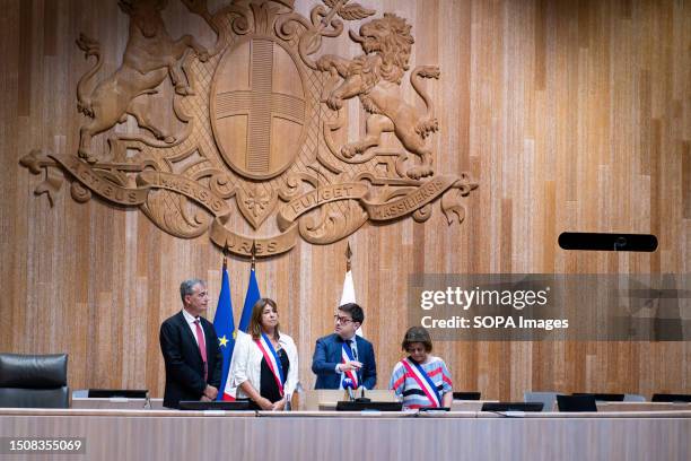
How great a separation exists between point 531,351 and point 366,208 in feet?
5.94

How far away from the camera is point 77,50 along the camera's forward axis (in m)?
15.0

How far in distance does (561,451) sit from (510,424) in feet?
0.96

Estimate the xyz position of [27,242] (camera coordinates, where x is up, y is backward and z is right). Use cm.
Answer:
(-9, -1467, -231)

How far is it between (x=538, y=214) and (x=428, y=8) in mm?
1877

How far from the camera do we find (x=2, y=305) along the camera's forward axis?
14.5 m

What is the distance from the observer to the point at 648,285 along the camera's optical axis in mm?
16672

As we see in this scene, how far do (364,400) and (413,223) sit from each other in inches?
198

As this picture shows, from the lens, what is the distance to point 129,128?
15.1 m

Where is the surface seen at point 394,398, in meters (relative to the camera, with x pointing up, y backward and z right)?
(-0.98, -11.80, 0.29)

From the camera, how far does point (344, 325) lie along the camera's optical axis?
41.0ft

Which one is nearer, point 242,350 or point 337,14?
point 242,350

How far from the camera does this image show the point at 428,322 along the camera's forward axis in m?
15.9

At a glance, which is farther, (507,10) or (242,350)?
(507,10)

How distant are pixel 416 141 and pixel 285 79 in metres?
1.17

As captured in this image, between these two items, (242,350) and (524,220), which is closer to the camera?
(242,350)

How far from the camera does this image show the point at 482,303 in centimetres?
1611

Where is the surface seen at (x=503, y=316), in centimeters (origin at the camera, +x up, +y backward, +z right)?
(-69, -1619, 126)

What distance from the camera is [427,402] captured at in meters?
11.4

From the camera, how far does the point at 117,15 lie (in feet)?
49.8

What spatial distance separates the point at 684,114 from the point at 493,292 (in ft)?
7.75
